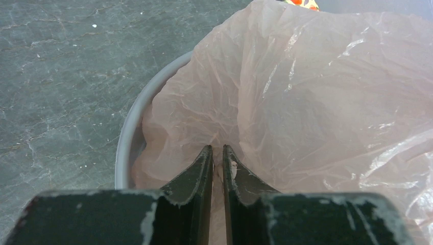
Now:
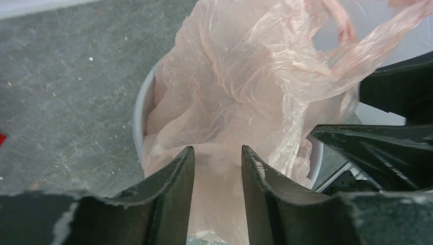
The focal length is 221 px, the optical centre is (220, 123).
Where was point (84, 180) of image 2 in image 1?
[48, 167]
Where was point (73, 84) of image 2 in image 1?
[65, 50]
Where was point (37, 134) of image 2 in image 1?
[4, 99]
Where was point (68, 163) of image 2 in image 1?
[34, 143]
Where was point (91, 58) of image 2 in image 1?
[94, 25]
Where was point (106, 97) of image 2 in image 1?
[101, 75]
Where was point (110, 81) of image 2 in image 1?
[110, 58]
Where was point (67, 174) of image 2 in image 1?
[29, 155]
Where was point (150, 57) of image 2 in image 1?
[163, 42]
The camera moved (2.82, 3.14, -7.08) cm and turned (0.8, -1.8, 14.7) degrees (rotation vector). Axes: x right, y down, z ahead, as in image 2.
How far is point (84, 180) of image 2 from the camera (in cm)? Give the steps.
Same point in image 1: (48, 167)
Lens distortion: small
Corrected for the turn = (48, 167) rotated by (-0.8, 1.8, -14.7) degrees = (75, 210)
Parallax in y = 210 − 180 = 30 px
Pixels from centre = 210 − 123 = 87 px
Depth = (focal length × move down − pixels from centre × move ahead) ÷ parallax = (221 × 3.14 − 87 × (-7.08)) ÷ 30 = (693.94 − (-615.96)) ÷ 30 = 1309.9 ÷ 30 = 43.7 cm
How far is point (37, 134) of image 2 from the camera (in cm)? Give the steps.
Same point in image 1: (4, 99)
Lens distortion: small
Corrected for the turn = (4, 99) rotated by (-0.8, 1.8, -14.7) degrees = (18, 156)
Parallax in y = 156 − 134 = 22 px
Pixels from centre = 156 − 123 = 33 px
Depth = (focal length × move down − pixels from centre × move ahead) ÷ parallax = (221 × 3.14 − 33 × (-7.08)) ÷ 22 = (693.94 − (-233.64)) ÷ 22 = 927.58 ÷ 22 = 42.2 cm
